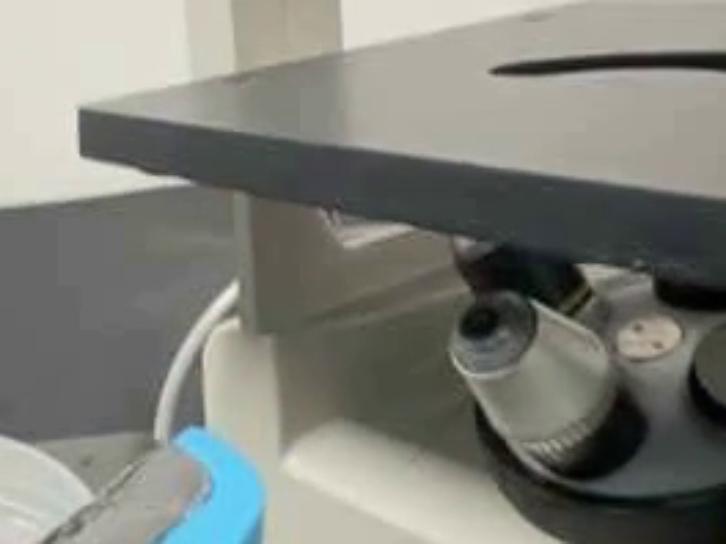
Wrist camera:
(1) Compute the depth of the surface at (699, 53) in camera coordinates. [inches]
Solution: From where the picture was taken, the surface at (699, 53) is about 11.3 in away.
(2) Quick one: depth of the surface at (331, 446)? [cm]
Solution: Measured from the camera, the surface at (331, 446) is 30.2 cm away.
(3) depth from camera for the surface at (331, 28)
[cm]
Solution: Relative to the camera, the surface at (331, 28) sits at a depth of 35.1 cm.
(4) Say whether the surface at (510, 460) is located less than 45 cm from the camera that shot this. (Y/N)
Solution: Y.
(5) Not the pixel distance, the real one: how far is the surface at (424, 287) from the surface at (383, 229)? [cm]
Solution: The surface at (424, 287) and the surface at (383, 229) are 2.1 cm apart.
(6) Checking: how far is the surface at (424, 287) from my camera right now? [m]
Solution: The surface at (424, 287) appears at a camera distance of 0.330 m.
